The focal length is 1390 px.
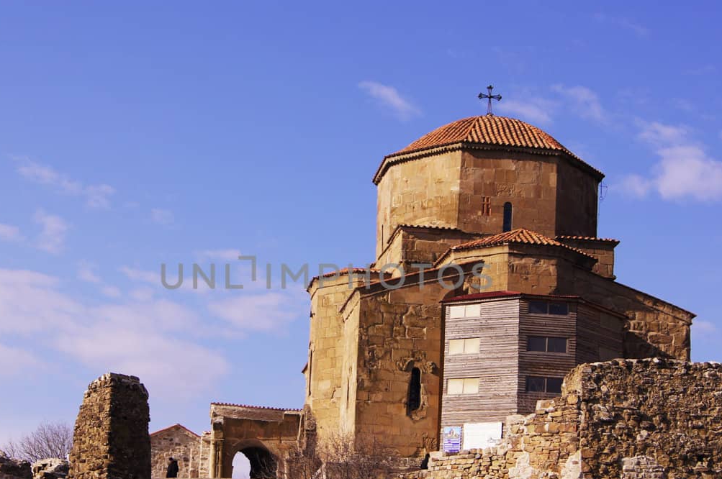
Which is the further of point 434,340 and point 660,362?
point 434,340

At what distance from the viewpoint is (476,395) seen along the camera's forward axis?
3697 cm

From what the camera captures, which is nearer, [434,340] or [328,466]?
[328,466]

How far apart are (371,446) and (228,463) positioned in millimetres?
11554

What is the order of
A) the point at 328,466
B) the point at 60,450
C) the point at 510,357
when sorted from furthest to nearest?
the point at 60,450 > the point at 510,357 > the point at 328,466

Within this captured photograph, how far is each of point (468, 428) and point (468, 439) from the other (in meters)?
0.33

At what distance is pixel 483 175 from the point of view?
4456cm

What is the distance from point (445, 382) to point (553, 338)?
325 cm

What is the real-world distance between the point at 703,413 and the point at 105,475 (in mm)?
11272

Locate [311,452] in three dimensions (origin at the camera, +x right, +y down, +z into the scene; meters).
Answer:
(-1.41, 6.03, 39.22)

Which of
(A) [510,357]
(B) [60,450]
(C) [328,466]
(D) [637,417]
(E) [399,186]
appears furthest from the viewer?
(B) [60,450]

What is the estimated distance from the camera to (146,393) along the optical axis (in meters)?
27.9

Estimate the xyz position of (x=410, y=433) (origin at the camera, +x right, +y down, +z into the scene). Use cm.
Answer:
(139, 543, 3884)

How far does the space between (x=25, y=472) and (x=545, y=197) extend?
872 inches

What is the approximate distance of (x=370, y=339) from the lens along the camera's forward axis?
3971 cm

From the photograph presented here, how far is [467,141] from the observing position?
44570 mm

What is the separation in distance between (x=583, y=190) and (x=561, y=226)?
178cm

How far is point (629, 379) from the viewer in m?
24.4

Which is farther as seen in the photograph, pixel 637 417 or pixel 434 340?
pixel 434 340

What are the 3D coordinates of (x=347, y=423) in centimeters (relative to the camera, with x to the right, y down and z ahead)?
(-39, 532, 4004)

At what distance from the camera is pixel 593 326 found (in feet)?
124

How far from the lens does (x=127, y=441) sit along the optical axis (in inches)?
1070

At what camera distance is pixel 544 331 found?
3681cm
